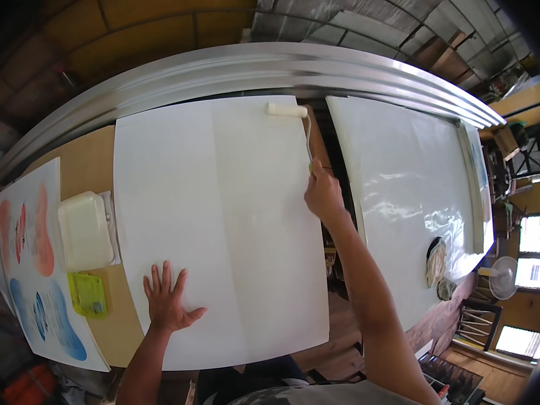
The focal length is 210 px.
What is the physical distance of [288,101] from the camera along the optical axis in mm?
526

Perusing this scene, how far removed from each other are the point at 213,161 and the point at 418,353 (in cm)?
295.1

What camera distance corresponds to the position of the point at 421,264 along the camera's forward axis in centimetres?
55.6

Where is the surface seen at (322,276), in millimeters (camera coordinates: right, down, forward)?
(140, 195, 512)

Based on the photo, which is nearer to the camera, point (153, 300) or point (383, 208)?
point (153, 300)

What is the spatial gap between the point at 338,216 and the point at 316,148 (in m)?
0.260

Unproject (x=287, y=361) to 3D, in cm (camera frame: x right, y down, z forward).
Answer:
(6.6, 52.3, 53.4)

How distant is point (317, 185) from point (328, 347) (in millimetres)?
1385

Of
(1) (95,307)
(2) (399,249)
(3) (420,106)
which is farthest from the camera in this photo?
(3) (420,106)

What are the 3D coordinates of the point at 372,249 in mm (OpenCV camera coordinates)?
(283, 125, 508)

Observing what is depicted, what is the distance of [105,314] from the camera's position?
362mm

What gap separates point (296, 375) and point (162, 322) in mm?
463

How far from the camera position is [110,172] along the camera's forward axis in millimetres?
404

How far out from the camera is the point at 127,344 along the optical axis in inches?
14.39

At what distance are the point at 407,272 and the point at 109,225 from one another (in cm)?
88.2

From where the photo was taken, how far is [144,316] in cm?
39.2

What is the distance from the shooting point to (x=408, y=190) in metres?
0.564

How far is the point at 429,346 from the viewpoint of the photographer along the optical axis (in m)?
1.531

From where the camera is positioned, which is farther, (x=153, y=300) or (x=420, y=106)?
(x=420, y=106)

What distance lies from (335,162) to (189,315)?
2.091 ft

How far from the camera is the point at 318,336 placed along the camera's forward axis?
49.2 cm

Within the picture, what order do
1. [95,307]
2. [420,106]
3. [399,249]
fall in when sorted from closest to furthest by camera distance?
[95,307]
[399,249]
[420,106]

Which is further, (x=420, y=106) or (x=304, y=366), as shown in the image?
(x=304, y=366)
